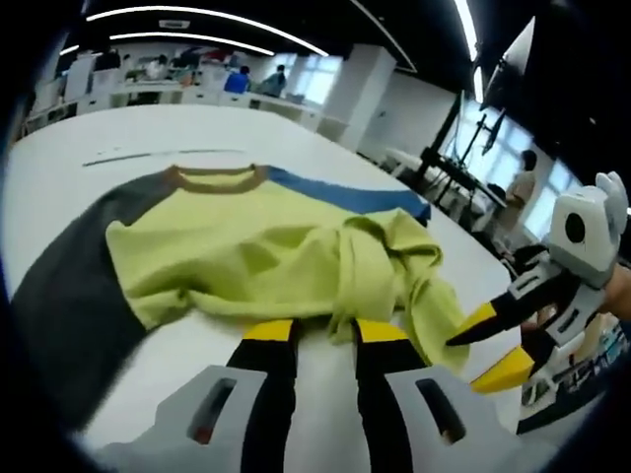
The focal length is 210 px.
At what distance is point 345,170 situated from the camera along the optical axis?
45.4cm

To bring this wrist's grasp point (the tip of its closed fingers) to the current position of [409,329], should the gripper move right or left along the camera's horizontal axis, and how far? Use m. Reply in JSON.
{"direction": "right", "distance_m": 0.074}

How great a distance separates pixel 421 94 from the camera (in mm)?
3368

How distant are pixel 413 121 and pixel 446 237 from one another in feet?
14.227

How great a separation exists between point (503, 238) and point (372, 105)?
3.466 metres

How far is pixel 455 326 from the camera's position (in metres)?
0.134

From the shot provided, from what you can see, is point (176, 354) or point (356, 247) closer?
point (176, 354)

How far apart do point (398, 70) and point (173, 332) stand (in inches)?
210.78

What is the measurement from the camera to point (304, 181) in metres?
0.299

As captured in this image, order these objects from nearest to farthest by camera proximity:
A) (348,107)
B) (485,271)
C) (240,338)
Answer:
(240,338) → (485,271) → (348,107)

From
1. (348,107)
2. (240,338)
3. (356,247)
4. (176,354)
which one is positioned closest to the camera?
(176,354)

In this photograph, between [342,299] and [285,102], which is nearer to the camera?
[342,299]

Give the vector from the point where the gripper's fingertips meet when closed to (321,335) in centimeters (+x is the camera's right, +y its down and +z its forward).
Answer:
(0.1, 1.5, 0.0)

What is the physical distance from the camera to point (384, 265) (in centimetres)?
14.3

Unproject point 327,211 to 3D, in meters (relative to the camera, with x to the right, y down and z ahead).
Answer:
(0.005, -0.027, 0.252)

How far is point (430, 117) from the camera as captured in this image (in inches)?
133.88

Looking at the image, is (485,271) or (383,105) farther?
(383,105)

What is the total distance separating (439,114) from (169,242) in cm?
467.7

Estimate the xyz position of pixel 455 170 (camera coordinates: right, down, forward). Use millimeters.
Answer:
(438, -209, 572)

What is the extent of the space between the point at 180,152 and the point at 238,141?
0.140m

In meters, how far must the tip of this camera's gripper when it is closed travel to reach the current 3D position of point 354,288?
0.028

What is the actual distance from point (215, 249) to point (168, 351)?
68mm

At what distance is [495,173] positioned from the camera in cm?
284.9

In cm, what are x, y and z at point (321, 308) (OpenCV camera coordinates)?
(-0.1, 4.6, 12.2)

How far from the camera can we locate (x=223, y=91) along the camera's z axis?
5.513 ft

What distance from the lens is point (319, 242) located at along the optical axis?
0.143m

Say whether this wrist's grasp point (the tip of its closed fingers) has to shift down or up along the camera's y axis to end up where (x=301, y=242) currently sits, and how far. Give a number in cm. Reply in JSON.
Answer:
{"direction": "up", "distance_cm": 4.4}
